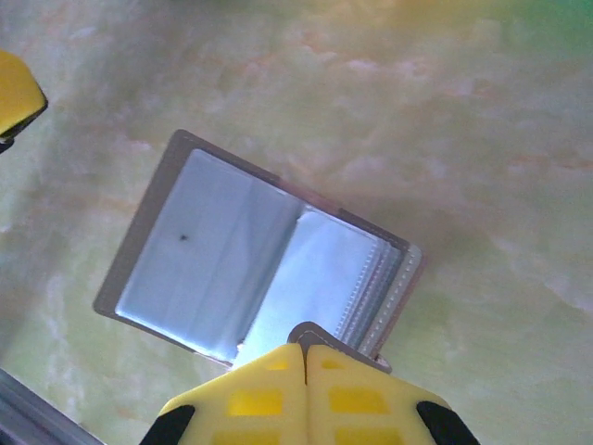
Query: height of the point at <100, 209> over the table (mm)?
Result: Its height is 0 mm.
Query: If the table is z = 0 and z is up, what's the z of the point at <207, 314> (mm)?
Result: Its height is 17 mm.
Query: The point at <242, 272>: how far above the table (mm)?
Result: Its height is 16 mm.
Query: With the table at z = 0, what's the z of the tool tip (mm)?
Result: The tips are 86 mm up.
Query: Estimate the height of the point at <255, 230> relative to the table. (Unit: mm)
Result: It's 16 mm up.
